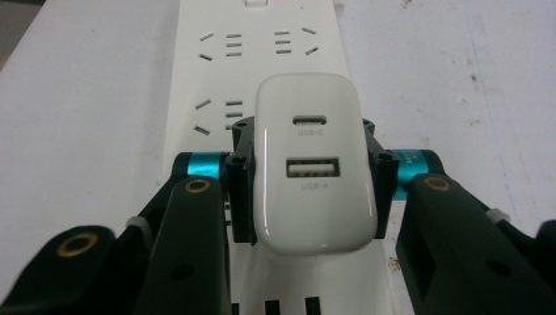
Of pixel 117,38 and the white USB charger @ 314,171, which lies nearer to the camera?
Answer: The white USB charger @ 314,171
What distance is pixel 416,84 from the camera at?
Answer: 172 millimeters
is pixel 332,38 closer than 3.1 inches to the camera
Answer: No
